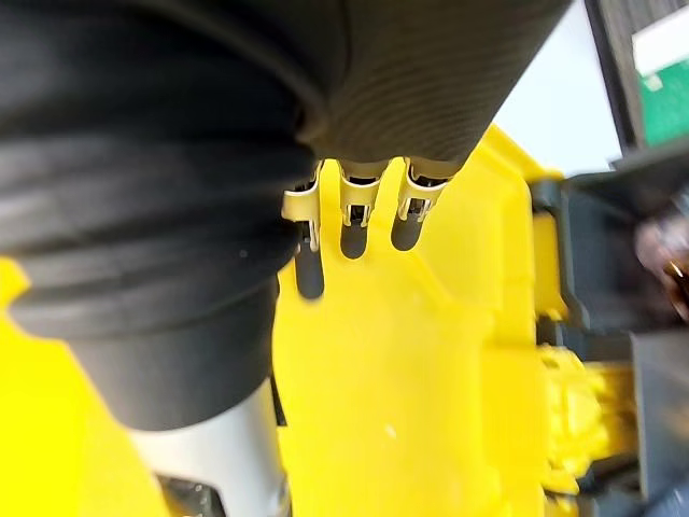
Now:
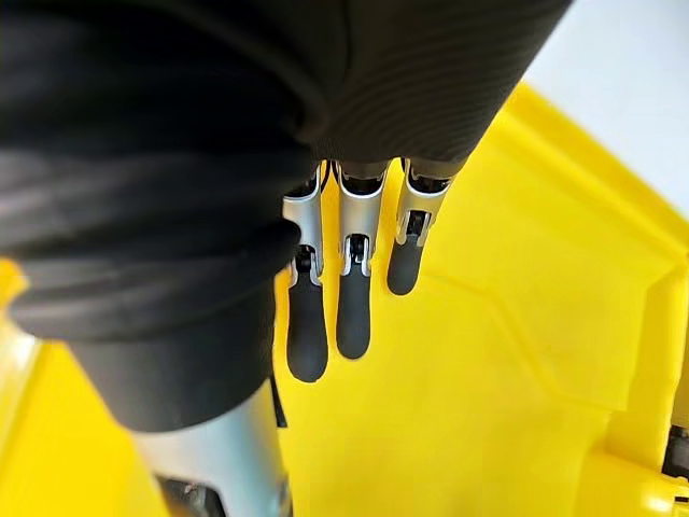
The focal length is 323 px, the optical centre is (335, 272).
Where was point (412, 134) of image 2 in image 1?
on the gripper
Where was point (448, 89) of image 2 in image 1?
on the gripper
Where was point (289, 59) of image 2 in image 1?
on the gripper
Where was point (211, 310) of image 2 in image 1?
on the gripper
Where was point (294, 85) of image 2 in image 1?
on the gripper
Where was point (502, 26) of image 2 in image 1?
on the gripper
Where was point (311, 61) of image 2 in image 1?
on the gripper
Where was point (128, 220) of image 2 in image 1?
on the gripper
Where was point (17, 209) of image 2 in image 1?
on the gripper
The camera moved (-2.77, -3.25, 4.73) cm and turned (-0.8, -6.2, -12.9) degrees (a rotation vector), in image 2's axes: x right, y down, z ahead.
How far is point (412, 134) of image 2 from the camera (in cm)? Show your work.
Match in image 1: it moves with the camera, so can't triangulate
Depth by eye ≈ 7.3 cm
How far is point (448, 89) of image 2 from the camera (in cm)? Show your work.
Match in image 1: it moves with the camera, so can't triangulate
Depth by eye ≈ 6.1 cm
